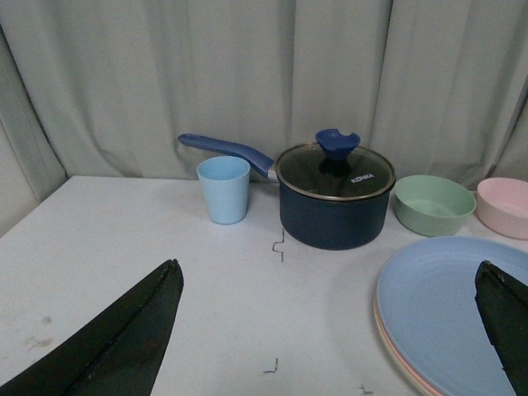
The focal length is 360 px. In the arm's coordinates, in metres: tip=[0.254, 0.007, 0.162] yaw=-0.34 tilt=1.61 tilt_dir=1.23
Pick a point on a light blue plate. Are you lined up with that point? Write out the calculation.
Light blue plate: pixel (426, 285)
Where the gripper would land, going straight down: below the image
Offset right in the image: about 0.165 m
Offset up in the image: about 0.246 m
Image right, in the arm's axes = (cos(yaw), sin(yaw)) = (cos(-0.34), sin(-0.34)) = (0.943, -0.333)
Image up, in the arm's axes = (-sin(yaw), cos(yaw)) = (0.333, 0.943)
Move = offset right * image right + offset up * image up = 0.165 * (0.943, -0.333) + 0.246 * (0.333, 0.943) = (0.238, 0.177) m
New position = tip + move = (0.254, 0.007) + (0.238, 0.177) = (0.492, 0.184) m
Distance to move = sqrt(0.238^2 + 0.177^2) = 0.297 m
Lined up (within 0.02 m)? 0.297 >= 0.02, so no
